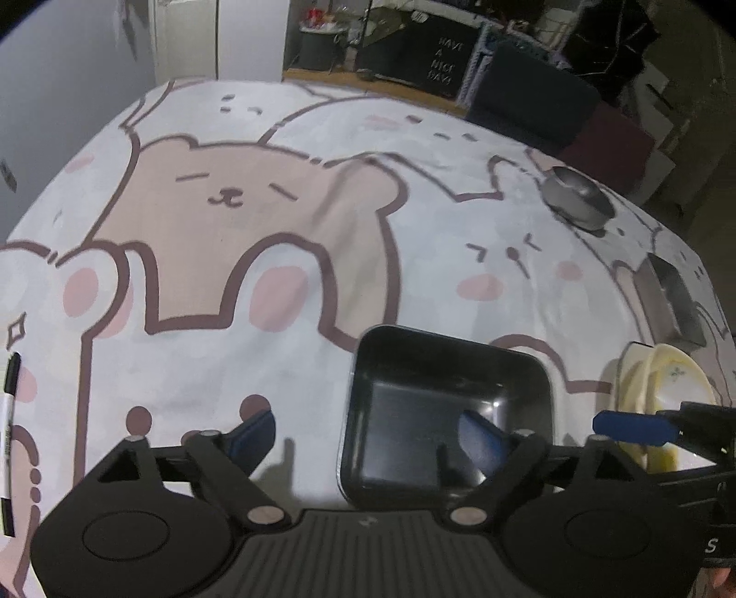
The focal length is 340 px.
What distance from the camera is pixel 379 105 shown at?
437 mm

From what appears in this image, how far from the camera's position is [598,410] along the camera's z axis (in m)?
0.261

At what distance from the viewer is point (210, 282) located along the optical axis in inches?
9.69

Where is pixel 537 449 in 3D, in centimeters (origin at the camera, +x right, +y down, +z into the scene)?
(4.8, 3.3, 8.6)

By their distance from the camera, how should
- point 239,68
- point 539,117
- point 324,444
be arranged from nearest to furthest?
point 324,444
point 539,117
point 239,68

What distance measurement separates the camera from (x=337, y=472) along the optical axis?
0.627 ft

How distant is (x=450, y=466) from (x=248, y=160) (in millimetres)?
351

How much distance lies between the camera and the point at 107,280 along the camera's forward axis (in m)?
0.227

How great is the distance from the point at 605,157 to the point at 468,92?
0.888 metres

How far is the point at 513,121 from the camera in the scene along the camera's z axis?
0.923 metres

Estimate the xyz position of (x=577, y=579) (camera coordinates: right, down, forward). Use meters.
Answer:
(0.034, 0.039, 0.037)

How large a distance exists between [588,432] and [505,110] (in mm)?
1089

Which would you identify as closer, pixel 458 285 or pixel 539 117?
pixel 458 285

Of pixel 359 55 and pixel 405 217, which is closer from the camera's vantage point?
pixel 405 217

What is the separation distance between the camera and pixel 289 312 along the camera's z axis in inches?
9.74

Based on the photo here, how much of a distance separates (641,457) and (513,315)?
0.551 feet

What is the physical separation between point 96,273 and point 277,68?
1.990 metres

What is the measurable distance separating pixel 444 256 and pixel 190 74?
235.2 centimetres

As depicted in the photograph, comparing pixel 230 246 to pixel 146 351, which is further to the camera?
pixel 230 246

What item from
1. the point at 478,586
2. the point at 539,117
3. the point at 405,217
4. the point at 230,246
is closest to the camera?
the point at 478,586

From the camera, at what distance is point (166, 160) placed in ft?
1.001

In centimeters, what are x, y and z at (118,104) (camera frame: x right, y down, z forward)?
(-67.1, -62.1, 57.6)

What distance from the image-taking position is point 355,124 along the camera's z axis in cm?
39.3
